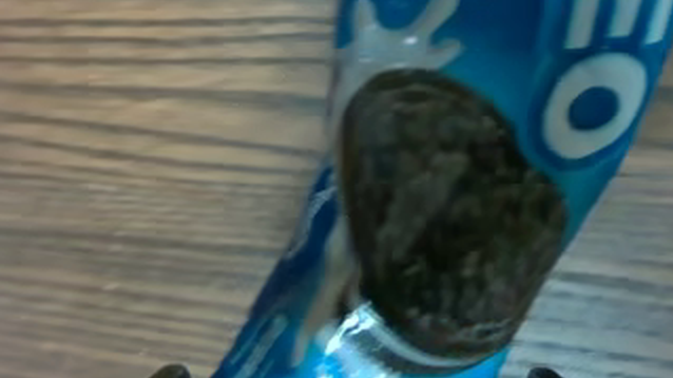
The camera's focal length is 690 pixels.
range delta the spot at [669, 239] minus the spot at [469, 374] ... 2.0 cm
the spot at [159, 60] depth estimate ... 14.6 cm
depth reading for the spot at [108, 248] ... 16.5 cm
less depth (the spot at [123, 231] vs the spot at [612, 309]) ... the spot at [612, 309]
camera-to-spot at [159, 100] distance ... 14.9 cm
